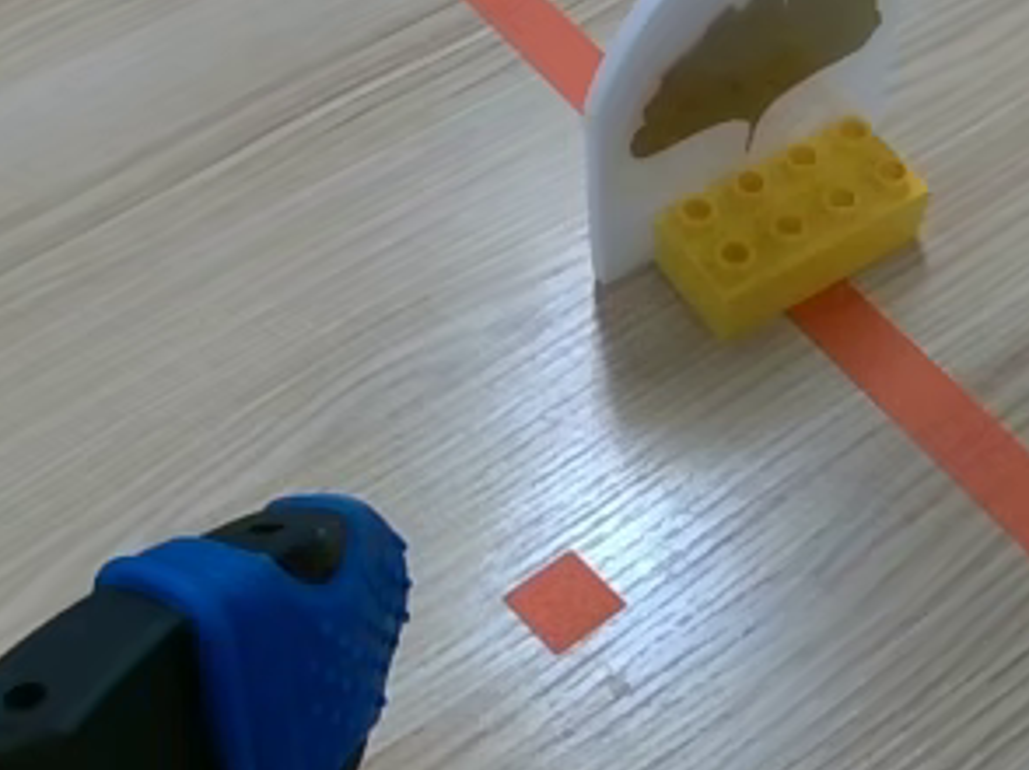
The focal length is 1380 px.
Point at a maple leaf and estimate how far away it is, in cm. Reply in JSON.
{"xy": [799, 26], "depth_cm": 31.6}
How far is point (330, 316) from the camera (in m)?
0.34
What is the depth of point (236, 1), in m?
0.40
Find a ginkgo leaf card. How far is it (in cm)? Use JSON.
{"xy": [743, 173], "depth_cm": 33.7}
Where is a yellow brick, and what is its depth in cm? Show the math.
Position in the image: (761, 243)
Endpoints: (674, 285), (909, 168)
Apparent size = sqrt((909 - 674)^2 + (285 - 168)^2) = 263 px
True size ≈ 6.4 cm
Distance from the camera = focal length * true size / apparent size = 1380 * 6.4 / 263 = 33.6 cm
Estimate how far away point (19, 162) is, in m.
0.37
